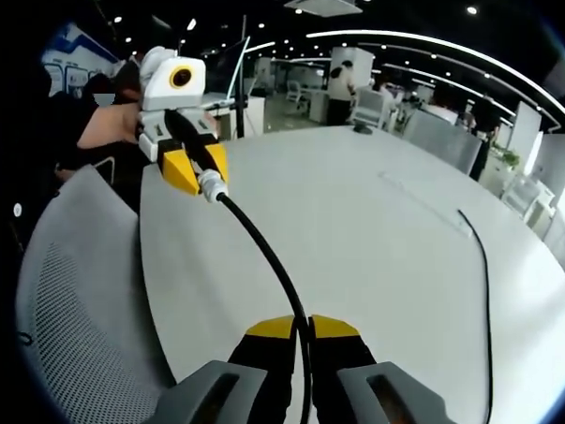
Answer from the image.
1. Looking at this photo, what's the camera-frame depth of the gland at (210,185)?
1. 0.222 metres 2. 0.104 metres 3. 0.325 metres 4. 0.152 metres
4
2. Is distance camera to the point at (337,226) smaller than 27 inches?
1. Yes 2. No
1
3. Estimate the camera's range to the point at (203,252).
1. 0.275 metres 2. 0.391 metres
1
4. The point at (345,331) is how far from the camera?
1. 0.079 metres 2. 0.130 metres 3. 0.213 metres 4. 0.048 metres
1
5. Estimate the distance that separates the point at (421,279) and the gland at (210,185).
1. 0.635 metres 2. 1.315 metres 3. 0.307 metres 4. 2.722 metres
3
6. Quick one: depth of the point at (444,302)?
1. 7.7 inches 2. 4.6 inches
1
